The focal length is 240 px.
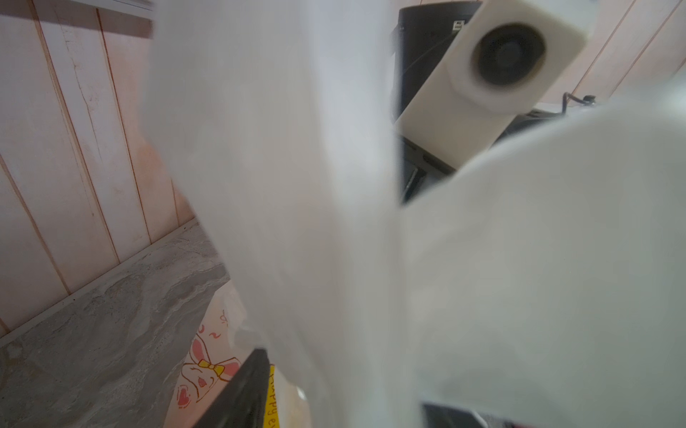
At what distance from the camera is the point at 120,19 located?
1.099 ft

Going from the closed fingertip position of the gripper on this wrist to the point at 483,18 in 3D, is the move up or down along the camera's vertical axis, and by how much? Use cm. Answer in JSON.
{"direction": "up", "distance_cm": 11.4}

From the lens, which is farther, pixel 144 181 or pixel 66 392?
pixel 144 181

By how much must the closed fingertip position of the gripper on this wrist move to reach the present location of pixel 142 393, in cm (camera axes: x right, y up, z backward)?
(-24.2, -15.3, -20.2)

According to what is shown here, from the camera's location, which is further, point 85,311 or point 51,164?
point 85,311

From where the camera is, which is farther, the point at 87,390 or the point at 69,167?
the point at 69,167

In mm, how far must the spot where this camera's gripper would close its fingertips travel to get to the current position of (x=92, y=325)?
435

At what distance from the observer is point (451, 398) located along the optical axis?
9.0cm

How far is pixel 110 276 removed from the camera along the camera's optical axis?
1.348 ft

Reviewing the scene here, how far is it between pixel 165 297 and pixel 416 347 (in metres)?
0.45

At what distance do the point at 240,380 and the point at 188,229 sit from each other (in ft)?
1.84

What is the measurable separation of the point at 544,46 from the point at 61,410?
0.49 metres

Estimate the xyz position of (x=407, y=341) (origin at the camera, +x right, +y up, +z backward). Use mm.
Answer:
(25, -41, -86)

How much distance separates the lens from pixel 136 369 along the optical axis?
31.4 cm

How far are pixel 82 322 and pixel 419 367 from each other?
1.555ft

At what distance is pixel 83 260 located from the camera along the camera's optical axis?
38.6 centimetres

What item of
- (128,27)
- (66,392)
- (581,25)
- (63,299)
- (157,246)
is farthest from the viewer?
(157,246)

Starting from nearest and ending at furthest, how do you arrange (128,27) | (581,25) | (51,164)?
(581,25) < (51,164) < (128,27)

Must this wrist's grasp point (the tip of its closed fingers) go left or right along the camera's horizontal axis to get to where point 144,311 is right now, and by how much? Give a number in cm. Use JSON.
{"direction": "left", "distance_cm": 30.0}

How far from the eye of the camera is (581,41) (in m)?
0.07

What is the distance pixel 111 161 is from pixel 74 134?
5.8 cm

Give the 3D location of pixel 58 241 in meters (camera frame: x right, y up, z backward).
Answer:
(-0.402, -0.030, -0.346)

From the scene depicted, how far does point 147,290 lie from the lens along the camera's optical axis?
15.78 inches

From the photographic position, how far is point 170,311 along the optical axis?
38.5 cm

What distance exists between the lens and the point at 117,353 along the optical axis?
0.32 meters

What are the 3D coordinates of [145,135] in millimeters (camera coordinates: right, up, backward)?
(-331, 136, -415)

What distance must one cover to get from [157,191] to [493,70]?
56.4cm
